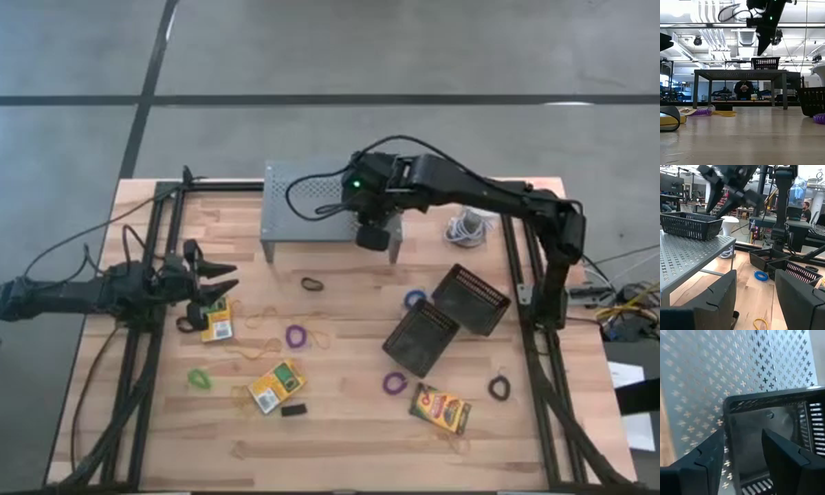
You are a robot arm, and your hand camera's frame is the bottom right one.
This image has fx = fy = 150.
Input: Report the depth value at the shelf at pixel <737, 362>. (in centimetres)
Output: About 20.1 cm
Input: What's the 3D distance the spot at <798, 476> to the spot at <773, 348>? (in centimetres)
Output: About 20.6 cm
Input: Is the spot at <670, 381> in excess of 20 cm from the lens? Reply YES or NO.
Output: NO
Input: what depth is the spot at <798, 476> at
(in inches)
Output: About 2.5 in
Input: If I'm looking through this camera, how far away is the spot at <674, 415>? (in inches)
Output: About 6.6 in
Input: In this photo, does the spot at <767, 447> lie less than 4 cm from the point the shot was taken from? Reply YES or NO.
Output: NO
